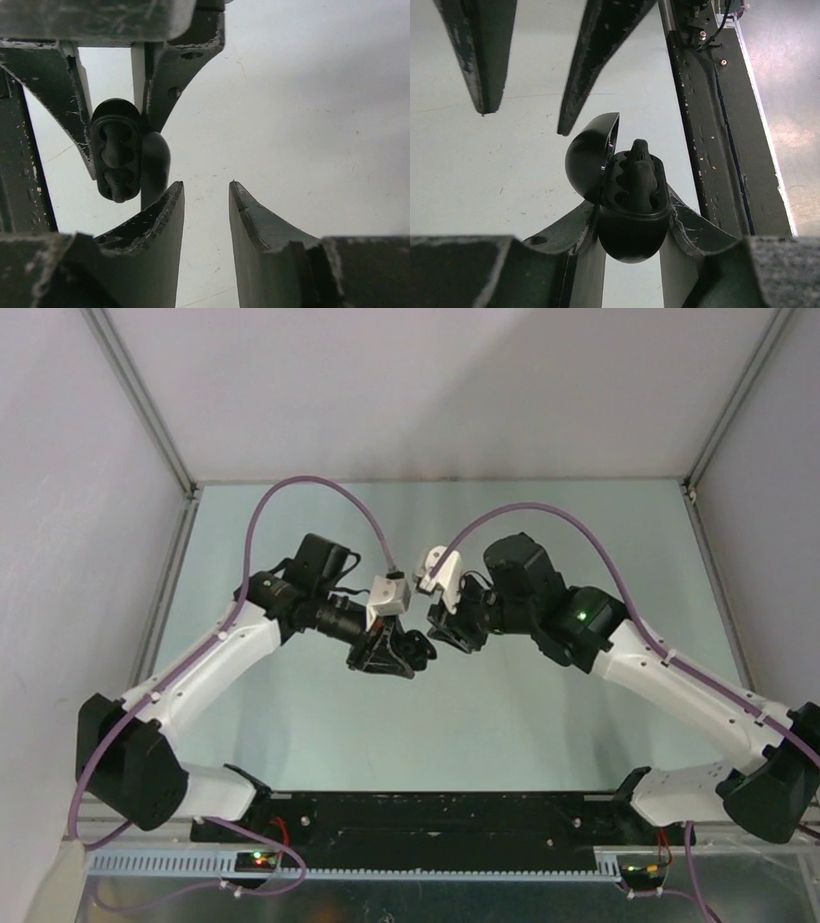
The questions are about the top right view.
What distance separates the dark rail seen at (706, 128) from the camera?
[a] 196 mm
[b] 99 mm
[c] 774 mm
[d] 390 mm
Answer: d
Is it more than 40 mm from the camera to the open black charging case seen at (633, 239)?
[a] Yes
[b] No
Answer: a
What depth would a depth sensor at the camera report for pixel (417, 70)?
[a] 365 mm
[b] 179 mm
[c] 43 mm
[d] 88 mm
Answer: a
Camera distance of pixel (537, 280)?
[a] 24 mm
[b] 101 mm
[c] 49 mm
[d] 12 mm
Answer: c
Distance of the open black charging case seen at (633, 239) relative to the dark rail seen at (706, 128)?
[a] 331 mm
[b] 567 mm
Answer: a
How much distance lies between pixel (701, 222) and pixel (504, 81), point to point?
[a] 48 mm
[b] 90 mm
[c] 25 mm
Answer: b
